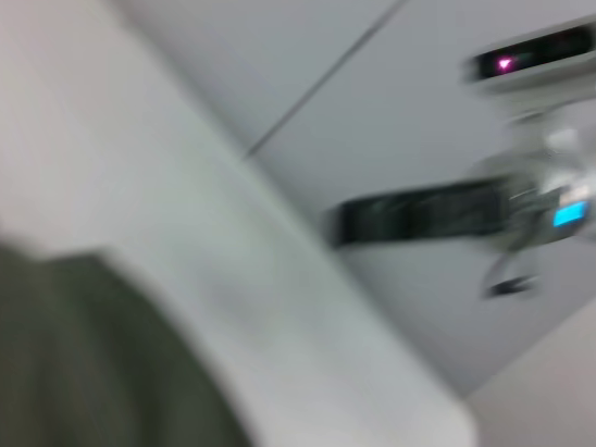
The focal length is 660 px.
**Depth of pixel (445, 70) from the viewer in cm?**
about 74.6 cm

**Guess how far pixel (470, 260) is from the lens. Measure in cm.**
about 77.5 cm

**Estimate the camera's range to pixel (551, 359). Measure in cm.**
about 81.2 cm

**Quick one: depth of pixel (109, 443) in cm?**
about 26.3 cm

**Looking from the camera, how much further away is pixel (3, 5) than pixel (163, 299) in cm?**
about 14.4 cm

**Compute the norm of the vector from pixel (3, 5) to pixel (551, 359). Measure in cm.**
about 69.8 cm

